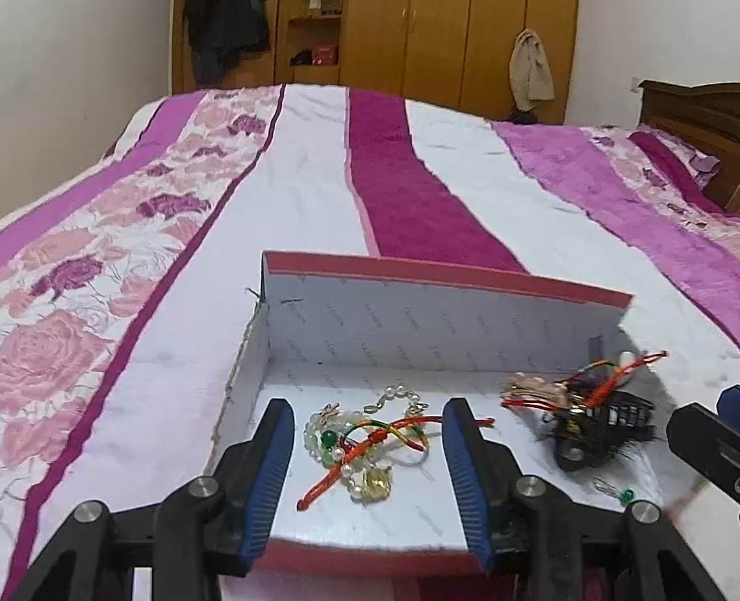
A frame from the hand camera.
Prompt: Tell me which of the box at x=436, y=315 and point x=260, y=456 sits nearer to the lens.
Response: Point x=260, y=456 is nearer.

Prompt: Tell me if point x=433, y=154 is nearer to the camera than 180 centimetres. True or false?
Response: true

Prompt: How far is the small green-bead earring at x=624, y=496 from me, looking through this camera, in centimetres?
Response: Roughly 19.1 centimetres from the viewpoint.

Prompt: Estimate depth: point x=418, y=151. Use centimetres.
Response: It's about 97.3 centimetres away.

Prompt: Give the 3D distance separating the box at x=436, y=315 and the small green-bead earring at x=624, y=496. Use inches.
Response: About 7.0 inches, straight-line.

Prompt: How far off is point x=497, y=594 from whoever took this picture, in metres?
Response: Roughly 0.145 metres from the viewpoint.

